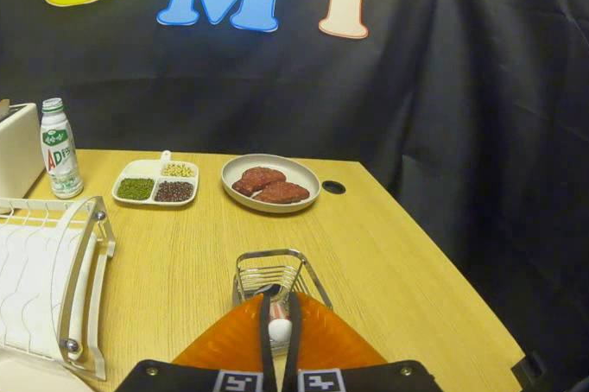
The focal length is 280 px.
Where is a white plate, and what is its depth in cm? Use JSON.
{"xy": [298, 173], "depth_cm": 63.3}
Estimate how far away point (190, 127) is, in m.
0.79
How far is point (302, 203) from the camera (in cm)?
51.3
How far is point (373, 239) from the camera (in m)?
0.48
